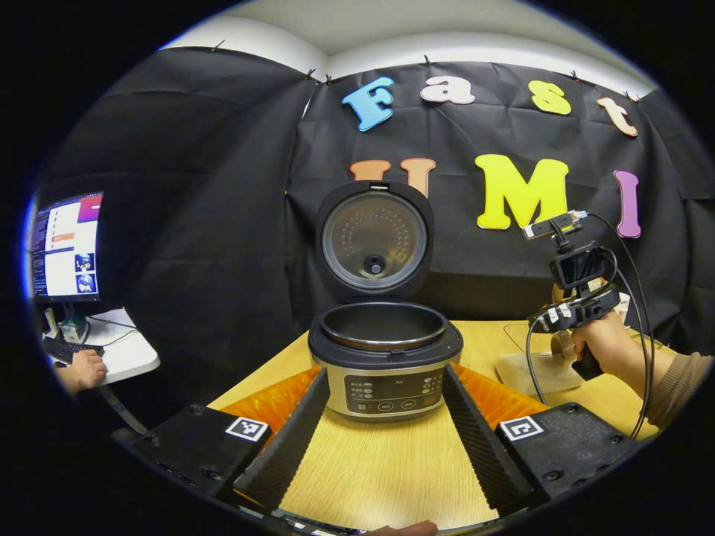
For the log: distance between pixel (430, 182) and the rice cooker at (384, 357)?
(A) 40.5 centimeters
(B) 169.8 centimeters
(C) 65.3 centimeters
(D) 105.3 centimeters
=> C
Distance of pixel (460, 202) from camera < 30 centimeters?
(A) No
(B) Yes
=> A
Estimate how far from the lens the rice cooker at (384, 357) is.
(A) 49.7 centimeters
(B) 106.3 centimeters
(C) 227.1 centimeters
(D) 23.3 centimeters
=> D
Which has the larger depth value, pixel (357, 327) or pixel (430, 182)?
(A) pixel (430, 182)
(B) pixel (357, 327)
=> A
How far does pixel (343, 310) lie from the point of view of this shot?
(A) 100.7 centimeters
(B) 61.0 centimeters
(C) 37.0 centimeters
=> C
Of pixel (412, 309) and pixel (243, 210), which sits deeper in the scene?
(A) pixel (412, 309)
(B) pixel (243, 210)
=> B
